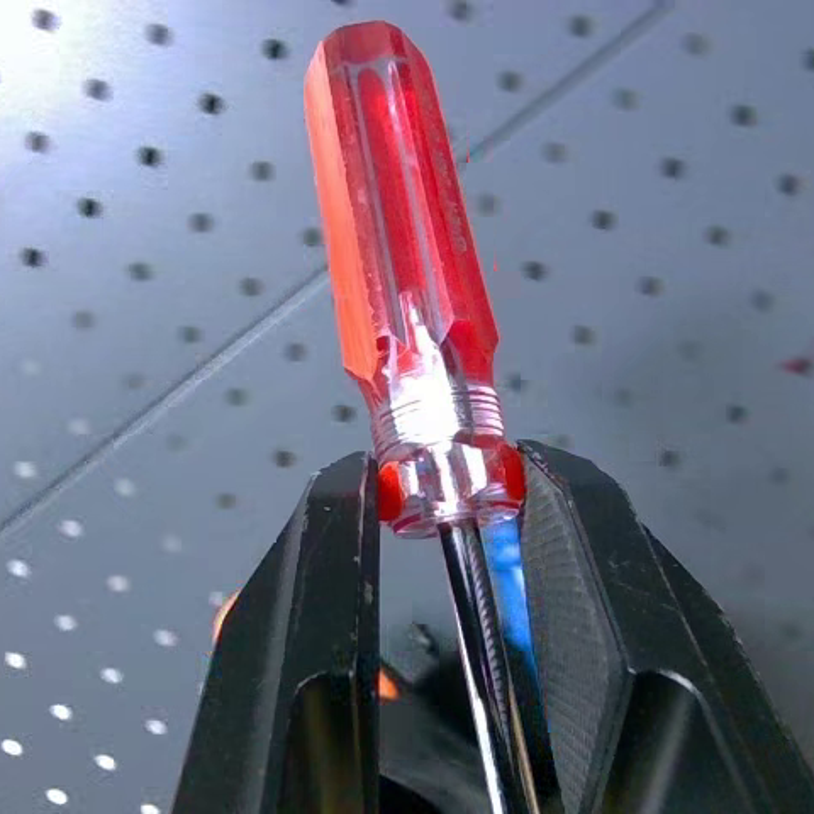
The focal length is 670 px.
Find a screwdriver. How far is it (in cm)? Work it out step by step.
Position in the image: (412, 306)
Edges: (372, 435), (499, 405)
Size in the image = √((499 − 372)² + (435 − 405)²) = 130 px
Physical size ≈ 2.0 cm
Distance from the camera = focal length × physical size ÷ size in the image = 670 × 2.0 ÷ 130 = 10.3 cm
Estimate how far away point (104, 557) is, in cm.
25.5
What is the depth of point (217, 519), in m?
0.25
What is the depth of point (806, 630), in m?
0.25
